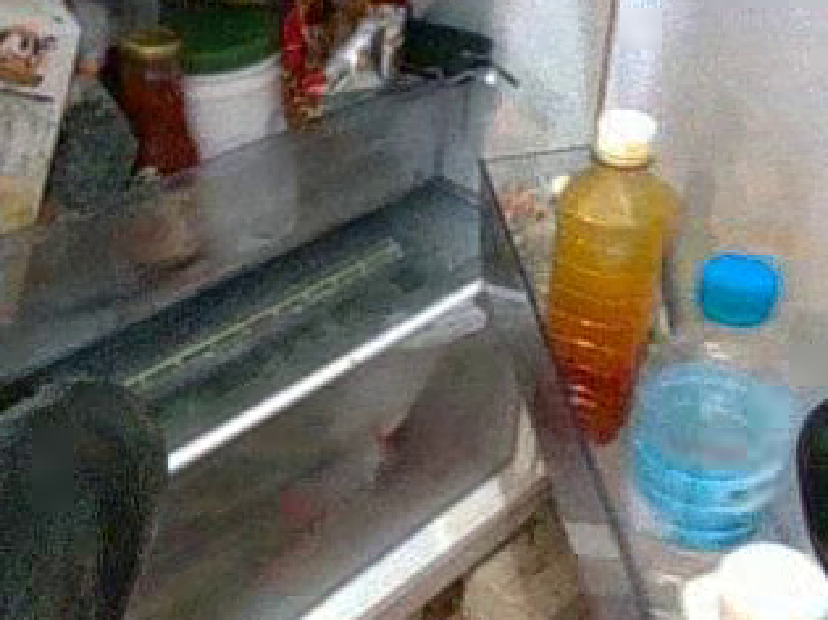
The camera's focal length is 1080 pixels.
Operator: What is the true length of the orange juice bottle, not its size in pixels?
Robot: about 15.8 cm
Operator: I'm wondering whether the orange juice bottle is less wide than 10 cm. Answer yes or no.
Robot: yes
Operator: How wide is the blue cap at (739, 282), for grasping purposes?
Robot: about 3.1 cm
